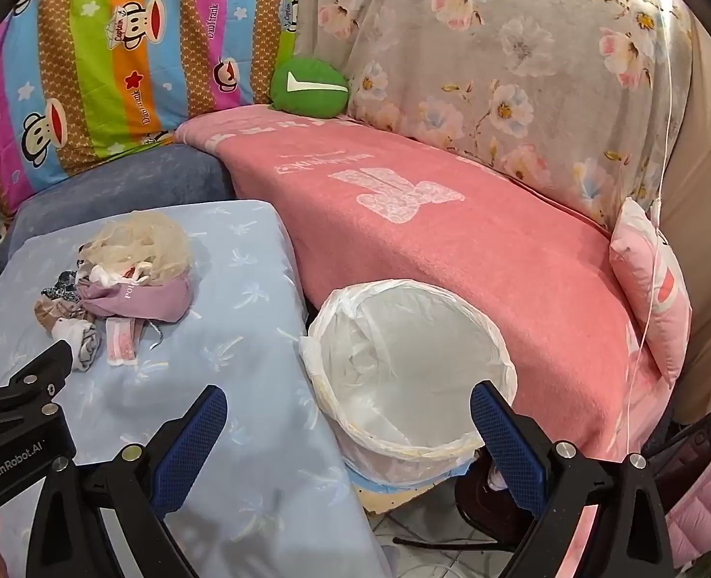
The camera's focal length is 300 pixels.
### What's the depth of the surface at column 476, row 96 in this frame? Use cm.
79.5 cm

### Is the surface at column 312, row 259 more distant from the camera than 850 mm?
no

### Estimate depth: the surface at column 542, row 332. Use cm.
35.3 cm

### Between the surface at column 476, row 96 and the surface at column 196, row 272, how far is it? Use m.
0.970 m

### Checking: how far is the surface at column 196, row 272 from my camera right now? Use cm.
38.7 cm

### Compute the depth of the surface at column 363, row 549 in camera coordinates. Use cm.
17.5 cm

